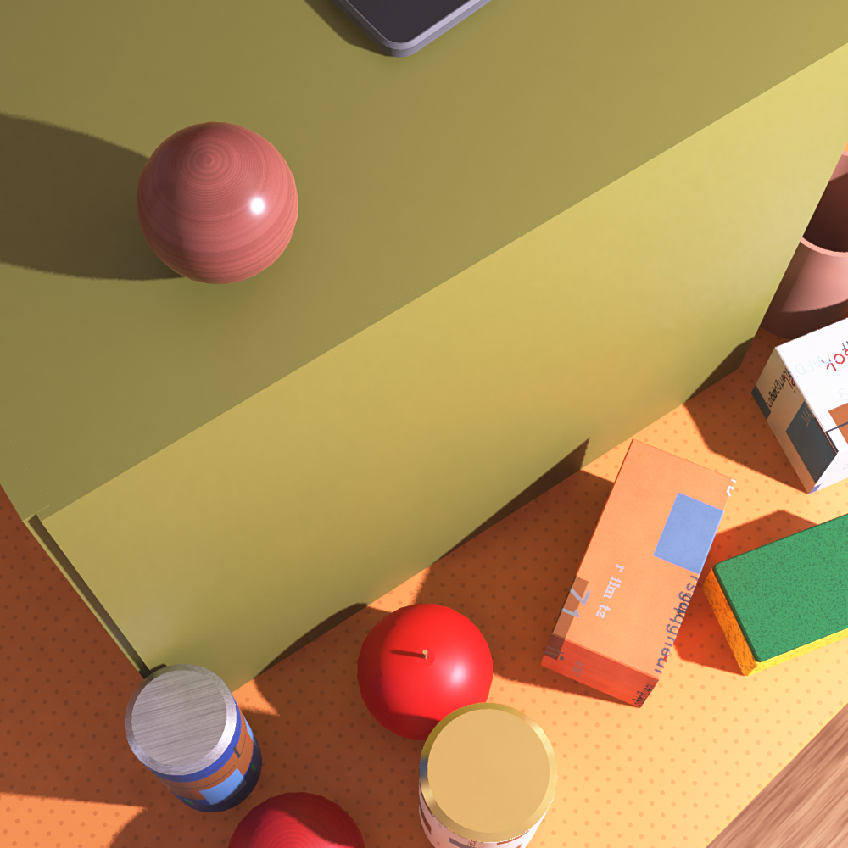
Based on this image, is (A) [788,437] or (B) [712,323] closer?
(B) [712,323]

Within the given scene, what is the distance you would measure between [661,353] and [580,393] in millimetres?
57

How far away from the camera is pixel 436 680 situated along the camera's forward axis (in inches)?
30.72

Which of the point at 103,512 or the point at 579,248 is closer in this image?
the point at 103,512

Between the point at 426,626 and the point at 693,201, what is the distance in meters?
0.28

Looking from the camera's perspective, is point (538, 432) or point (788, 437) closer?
point (538, 432)

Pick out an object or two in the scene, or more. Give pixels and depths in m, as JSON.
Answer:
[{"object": "ball", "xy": [217, 203], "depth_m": 0.500}]

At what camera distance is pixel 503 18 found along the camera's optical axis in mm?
593

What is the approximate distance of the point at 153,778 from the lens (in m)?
0.83

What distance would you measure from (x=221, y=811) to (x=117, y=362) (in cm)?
36.8

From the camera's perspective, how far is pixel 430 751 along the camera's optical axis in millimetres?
711

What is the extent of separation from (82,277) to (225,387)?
7.0 centimetres

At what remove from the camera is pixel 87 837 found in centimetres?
81.4

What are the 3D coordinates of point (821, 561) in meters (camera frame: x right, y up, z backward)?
(0.222, -0.077, -0.833)

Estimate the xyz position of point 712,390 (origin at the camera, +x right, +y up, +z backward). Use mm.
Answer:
(177, 21, -916)

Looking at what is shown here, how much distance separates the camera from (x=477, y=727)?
2.349 feet

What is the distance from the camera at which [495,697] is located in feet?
2.77

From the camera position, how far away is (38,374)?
53.4cm
